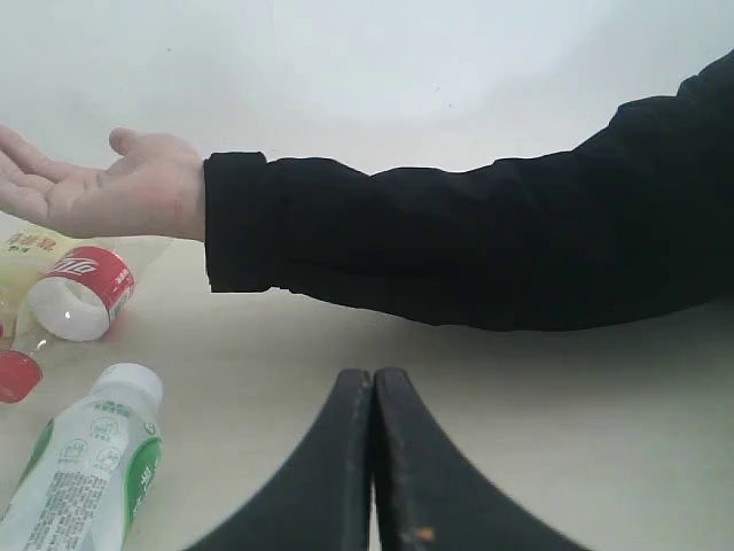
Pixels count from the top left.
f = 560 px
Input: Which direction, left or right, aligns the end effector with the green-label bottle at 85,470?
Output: left
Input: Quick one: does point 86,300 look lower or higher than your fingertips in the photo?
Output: higher
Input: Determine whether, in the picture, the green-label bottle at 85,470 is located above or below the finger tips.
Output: below
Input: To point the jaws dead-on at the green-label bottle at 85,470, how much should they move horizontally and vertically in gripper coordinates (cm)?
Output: left 13.0 cm, then down 11.4 cm
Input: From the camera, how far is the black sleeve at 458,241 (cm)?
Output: 30.8 cm
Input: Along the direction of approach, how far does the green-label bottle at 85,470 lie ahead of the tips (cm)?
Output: 11.4 cm
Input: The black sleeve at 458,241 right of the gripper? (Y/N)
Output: Y
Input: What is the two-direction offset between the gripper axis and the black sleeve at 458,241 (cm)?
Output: right 5.1 cm, then down 2.8 cm
